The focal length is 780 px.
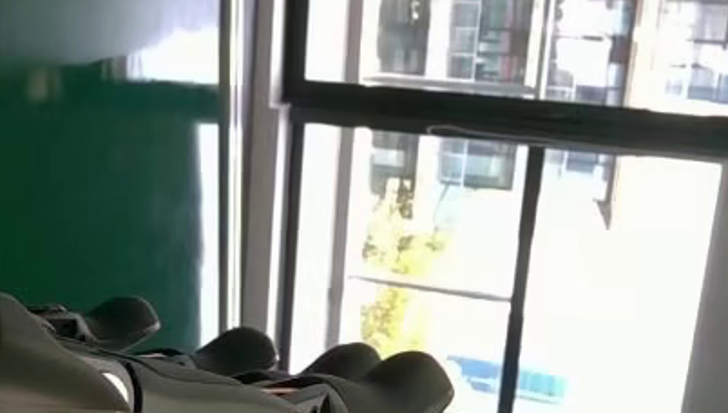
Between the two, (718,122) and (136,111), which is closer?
(136,111)

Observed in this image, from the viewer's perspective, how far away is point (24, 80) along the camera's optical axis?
1.645 ft

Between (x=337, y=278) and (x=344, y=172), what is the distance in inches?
17.48

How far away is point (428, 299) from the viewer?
3.219 m

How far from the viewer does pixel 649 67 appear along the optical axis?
2771 millimetres

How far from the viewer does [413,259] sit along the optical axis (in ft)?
10.465

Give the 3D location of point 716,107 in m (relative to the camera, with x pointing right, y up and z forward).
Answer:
(1.137, 0.331, 2.735)

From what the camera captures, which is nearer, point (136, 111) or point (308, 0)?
point (136, 111)

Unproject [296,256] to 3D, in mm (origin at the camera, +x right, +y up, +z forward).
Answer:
(-288, -202, 3233)

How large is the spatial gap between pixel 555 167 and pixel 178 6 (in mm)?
2389

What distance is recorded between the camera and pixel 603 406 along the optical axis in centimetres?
310.0

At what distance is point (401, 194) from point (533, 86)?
652 mm

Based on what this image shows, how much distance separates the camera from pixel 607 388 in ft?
10.102

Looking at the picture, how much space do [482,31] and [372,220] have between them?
2.799 ft

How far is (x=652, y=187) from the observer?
9.470 ft

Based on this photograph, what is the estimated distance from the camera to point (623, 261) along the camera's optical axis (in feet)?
9.716

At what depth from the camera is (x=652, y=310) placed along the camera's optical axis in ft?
9.744

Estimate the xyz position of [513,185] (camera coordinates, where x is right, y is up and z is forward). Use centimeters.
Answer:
(54.0, 8.3, 301.6)

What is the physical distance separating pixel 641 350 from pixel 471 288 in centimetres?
62.1

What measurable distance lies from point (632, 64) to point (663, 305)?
0.856 metres
